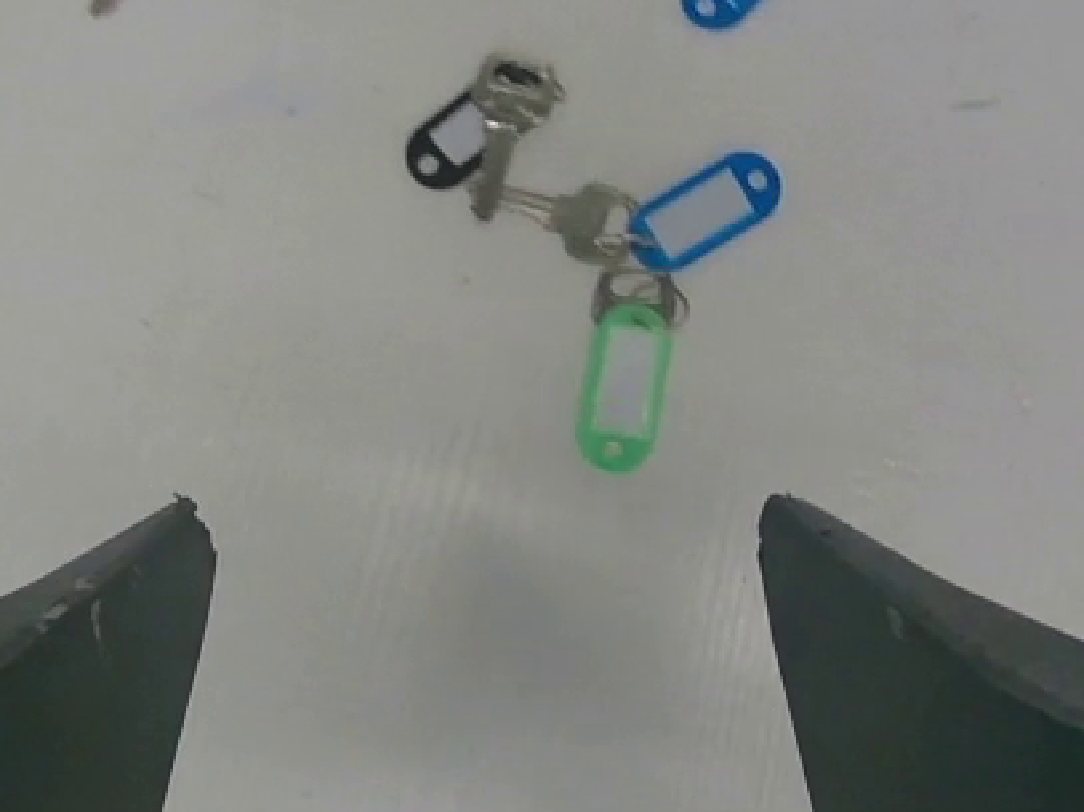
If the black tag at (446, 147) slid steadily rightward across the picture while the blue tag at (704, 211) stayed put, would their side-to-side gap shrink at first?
yes
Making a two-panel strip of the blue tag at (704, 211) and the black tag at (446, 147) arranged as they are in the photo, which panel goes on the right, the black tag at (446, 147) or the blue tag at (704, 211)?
the blue tag
